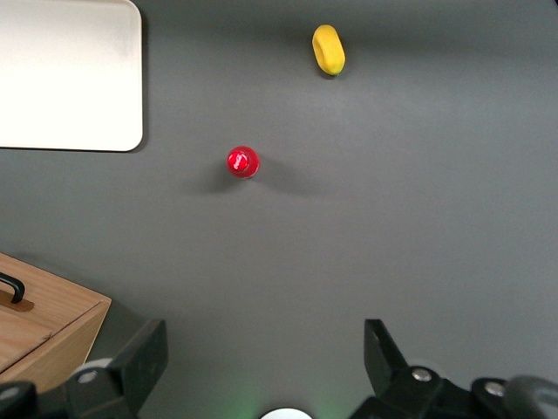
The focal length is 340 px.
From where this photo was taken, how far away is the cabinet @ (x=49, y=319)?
About 52.6 cm

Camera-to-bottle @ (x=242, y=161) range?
About 47.0 cm

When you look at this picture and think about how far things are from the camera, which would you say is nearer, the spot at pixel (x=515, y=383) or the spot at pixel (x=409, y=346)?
The spot at pixel (x=515, y=383)

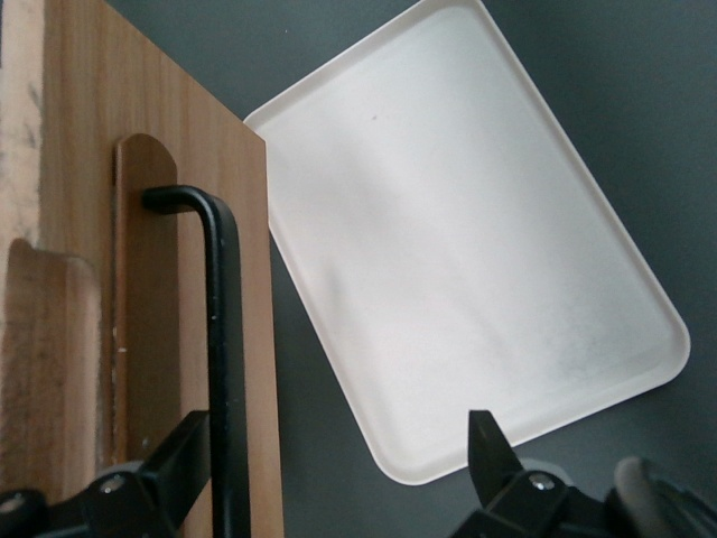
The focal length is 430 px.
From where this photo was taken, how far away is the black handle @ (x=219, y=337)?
About 14.1 cm

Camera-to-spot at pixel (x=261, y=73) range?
About 43.7 cm

